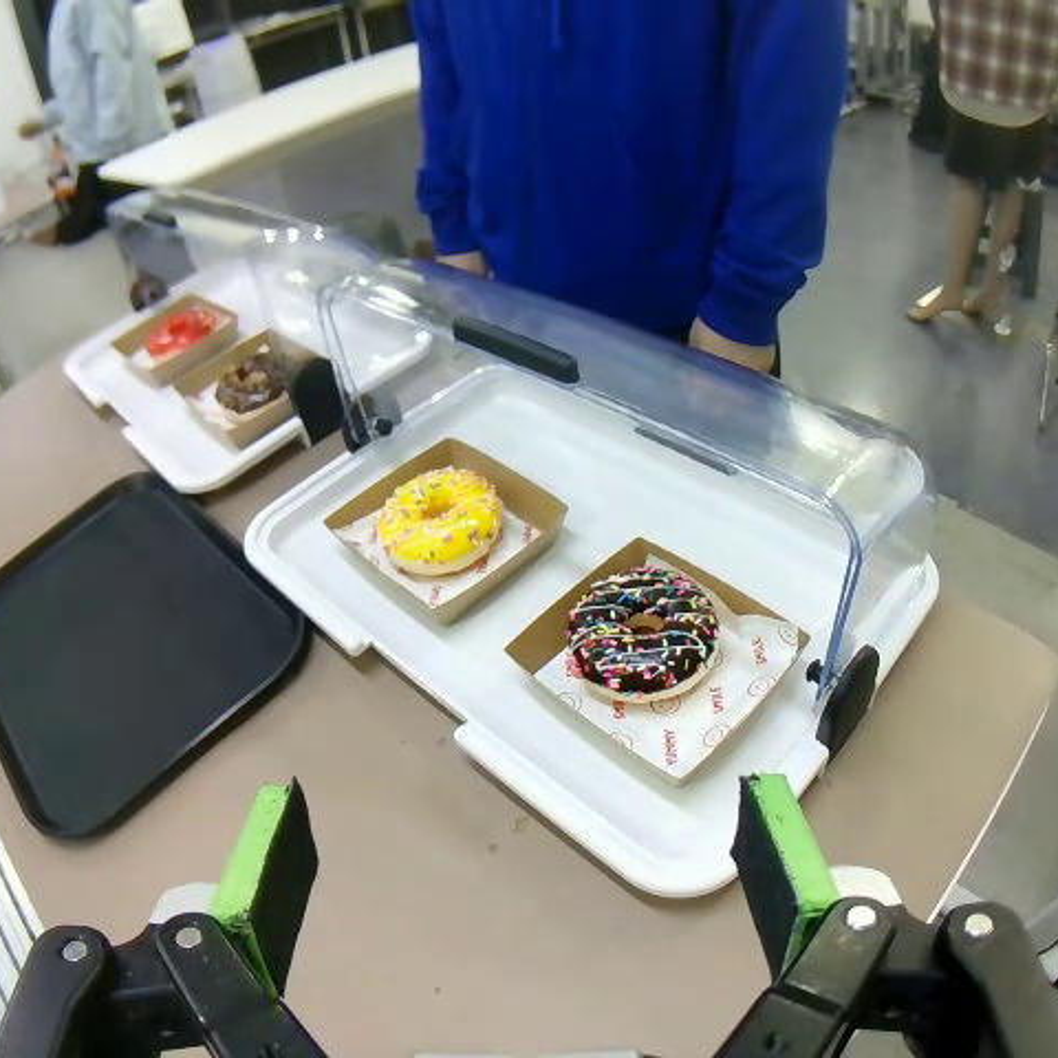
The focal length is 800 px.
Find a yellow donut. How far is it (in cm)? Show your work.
Location: (437, 523)
Edge pixels: (387, 549), (495, 495)
Span in the image = sqrt((495 - 387)^2 + (549 - 495)^2) = 121 px
Physical span: about 8.9 cm
Distance from the camera = focal length * physical span / span in the image = 800 * 8.9 / 121 = 58.8 cm
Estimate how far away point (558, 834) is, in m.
0.437
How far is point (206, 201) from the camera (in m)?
0.767
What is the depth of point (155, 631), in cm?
56.9
